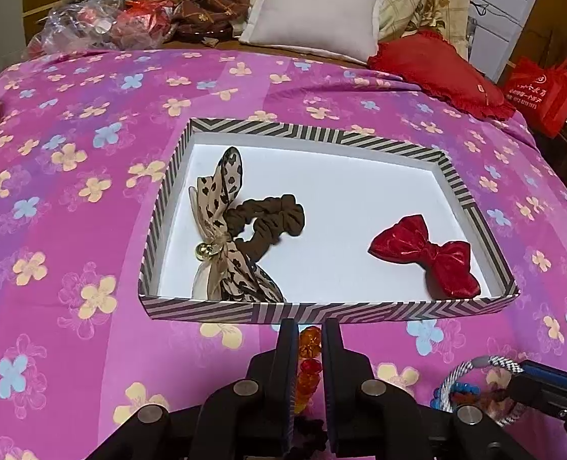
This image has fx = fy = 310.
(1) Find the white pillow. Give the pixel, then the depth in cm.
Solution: (316, 14), 74.1 cm
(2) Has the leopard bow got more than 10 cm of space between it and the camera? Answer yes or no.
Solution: Yes
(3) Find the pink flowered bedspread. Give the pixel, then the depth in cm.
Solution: (57, 262), 22.7 cm
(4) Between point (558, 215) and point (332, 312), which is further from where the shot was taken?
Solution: Point (558, 215)
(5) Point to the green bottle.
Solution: Not found
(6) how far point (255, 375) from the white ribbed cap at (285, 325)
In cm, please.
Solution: No white ribbed cap visible
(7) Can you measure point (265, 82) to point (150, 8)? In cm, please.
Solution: 56.4 cm
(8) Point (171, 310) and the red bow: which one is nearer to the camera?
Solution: Point (171, 310)
